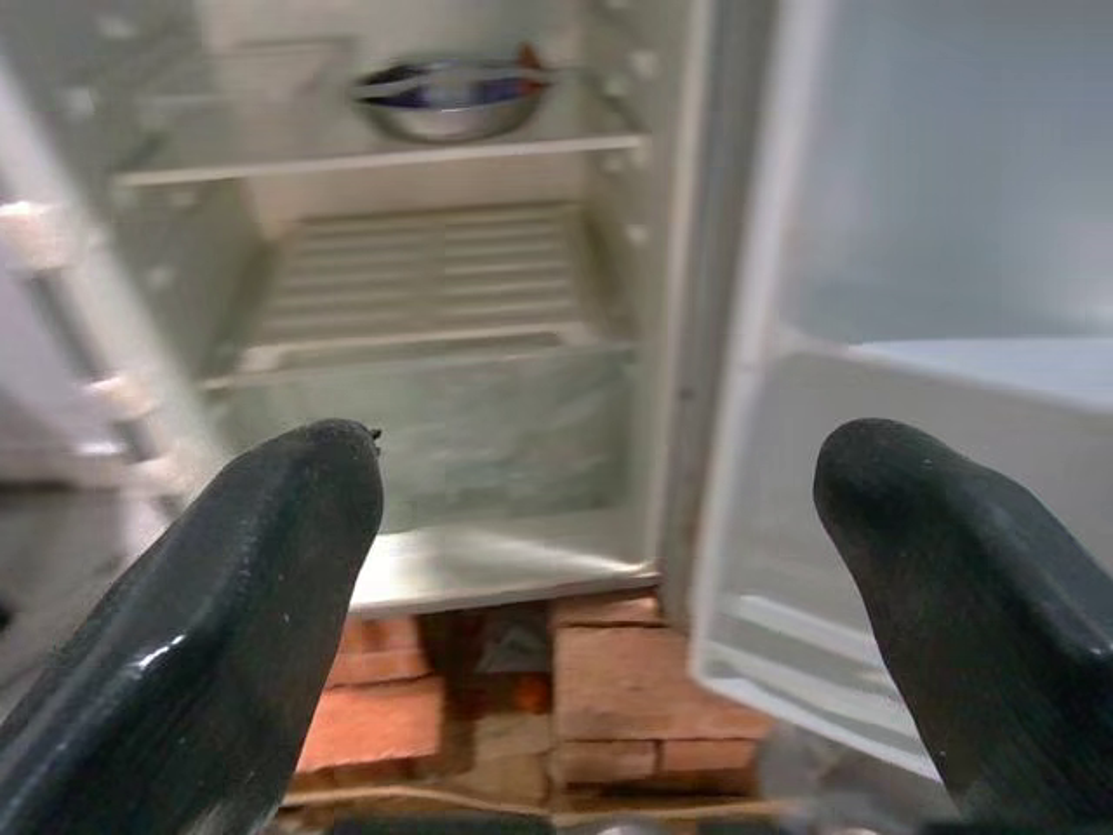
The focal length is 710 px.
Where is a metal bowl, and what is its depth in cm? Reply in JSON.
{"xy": [449, 98], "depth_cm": 50.9}
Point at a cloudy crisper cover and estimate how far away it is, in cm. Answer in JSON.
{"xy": [435, 435], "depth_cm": 70.0}
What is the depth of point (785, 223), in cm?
33.3
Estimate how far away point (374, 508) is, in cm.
10.0
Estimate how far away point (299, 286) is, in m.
0.70
